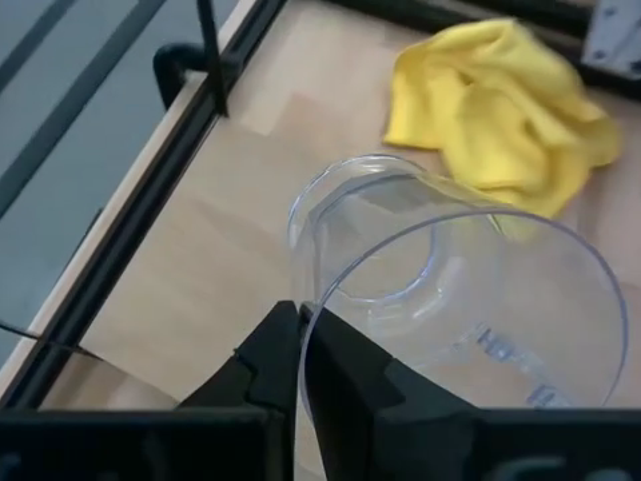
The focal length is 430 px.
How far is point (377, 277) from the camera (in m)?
0.158
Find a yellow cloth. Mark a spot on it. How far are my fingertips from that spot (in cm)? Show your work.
Where the fingertips would meet: pixel (300, 321), depth ≈ 11.0 cm
Yellow cloth: pixel (492, 106), depth ≈ 35.1 cm
Forward = object depth − fingertip depth = 35.1 − 11.0 = 24.1 cm
Right of the fingertips ≈ 18.0 cm
Down from the fingertips ≈ -13.3 cm
Straight-line distance = √(forward² + right² + down²) = √(24.1² + 18.0² + (-13.3)²) = 32.9 cm
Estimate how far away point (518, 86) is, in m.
0.329
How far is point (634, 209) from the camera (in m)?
0.352
